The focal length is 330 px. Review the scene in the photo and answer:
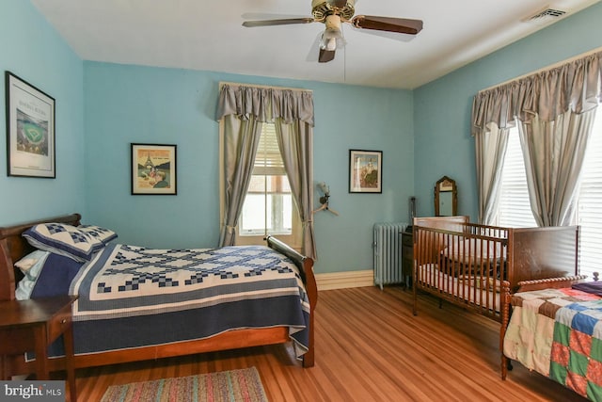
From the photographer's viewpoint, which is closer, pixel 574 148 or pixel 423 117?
pixel 574 148

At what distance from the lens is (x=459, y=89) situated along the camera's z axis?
3.81 m

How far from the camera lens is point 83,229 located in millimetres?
2570

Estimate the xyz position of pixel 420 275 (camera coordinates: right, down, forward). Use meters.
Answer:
(1.23, 0.76, 3.36)

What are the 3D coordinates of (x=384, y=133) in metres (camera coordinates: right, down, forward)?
(1.16, -0.94, 4.54)

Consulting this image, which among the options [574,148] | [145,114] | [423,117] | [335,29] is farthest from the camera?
[423,117]

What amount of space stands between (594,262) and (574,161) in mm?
819

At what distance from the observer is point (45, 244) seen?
2.11 metres

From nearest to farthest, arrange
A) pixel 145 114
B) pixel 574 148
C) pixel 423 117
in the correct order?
pixel 574 148, pixel 145 114, pixel 423 117

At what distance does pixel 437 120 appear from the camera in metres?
4.19

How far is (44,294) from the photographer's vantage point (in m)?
1.96

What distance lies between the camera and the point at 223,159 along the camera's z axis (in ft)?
12.8

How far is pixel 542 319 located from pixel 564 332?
135 millimetres

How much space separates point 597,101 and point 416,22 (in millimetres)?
1540

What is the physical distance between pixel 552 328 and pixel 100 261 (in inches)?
119

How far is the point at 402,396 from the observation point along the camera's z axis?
203cm

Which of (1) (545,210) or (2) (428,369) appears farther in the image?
(1) (545,210)

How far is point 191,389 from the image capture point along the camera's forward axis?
2.09 metres

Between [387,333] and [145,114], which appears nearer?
[387,333]

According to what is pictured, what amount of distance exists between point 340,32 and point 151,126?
2.52 meters

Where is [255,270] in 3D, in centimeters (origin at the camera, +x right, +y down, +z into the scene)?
(-34, 51, 242)

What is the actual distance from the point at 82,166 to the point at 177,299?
2.23m

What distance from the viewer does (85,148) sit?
3529mm
